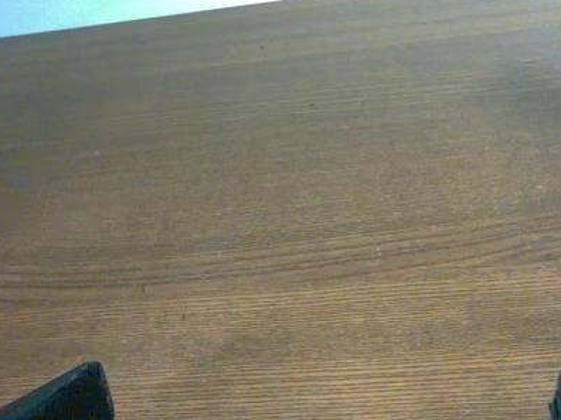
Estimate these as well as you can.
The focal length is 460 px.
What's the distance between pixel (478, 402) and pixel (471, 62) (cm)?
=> Roughly 30.8 cm
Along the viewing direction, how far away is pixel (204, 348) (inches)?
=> Roughly 10.1 in
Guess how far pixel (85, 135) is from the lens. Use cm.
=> Roughly 43.4 cm
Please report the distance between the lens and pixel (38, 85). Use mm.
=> Roughly 522 mm
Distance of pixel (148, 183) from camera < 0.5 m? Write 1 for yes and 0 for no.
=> 1
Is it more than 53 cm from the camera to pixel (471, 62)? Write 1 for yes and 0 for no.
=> 0
